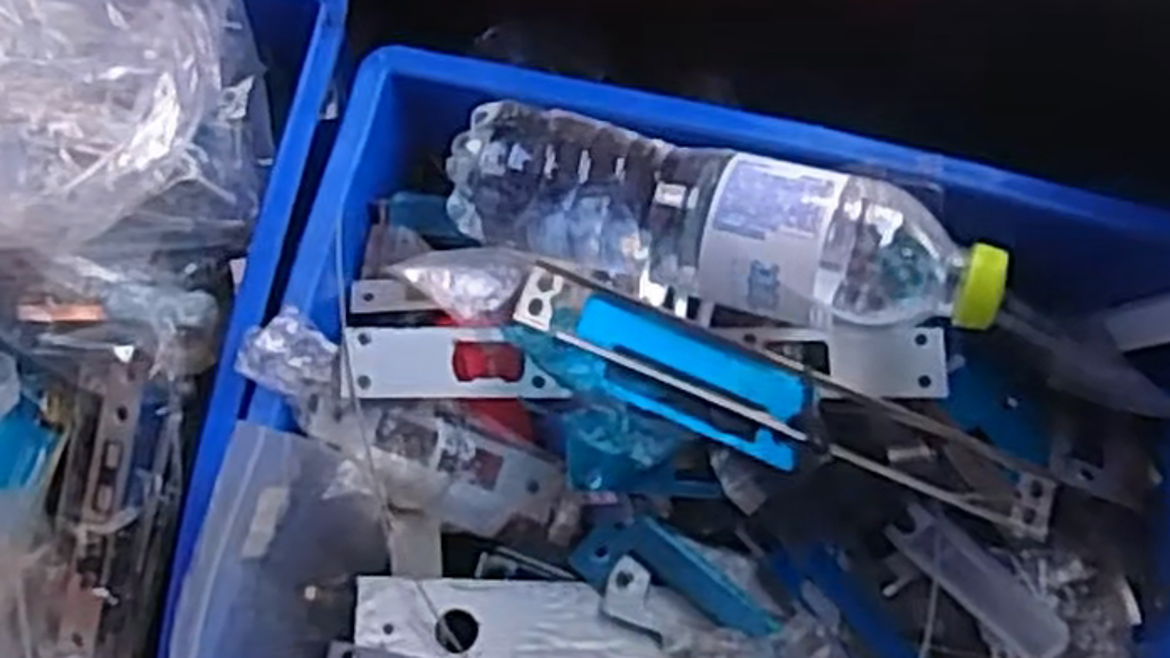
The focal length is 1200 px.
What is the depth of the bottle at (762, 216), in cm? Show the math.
Edges: (447, 173), (1003, 290)
Actual span ≈ 24.2 cm
Apparent span = √((1003 − 447)² + (290 − 173)²) = 568 px
Depth = focal length × actual span ÷ apparent span = 1200 × 24.2 ÷ 568 = 51.1 cm
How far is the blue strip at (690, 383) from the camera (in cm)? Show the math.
Edges: (572, 328), (806, 429)
Actual span ≈ 10.9 cm
Apparent span = √((806 − 572)² + (429 − 328)²) = 255 px
Depth = focal length × actual span ÷ apparent span = 1200 × 10.9 ÷ 255 = 51.3 cm
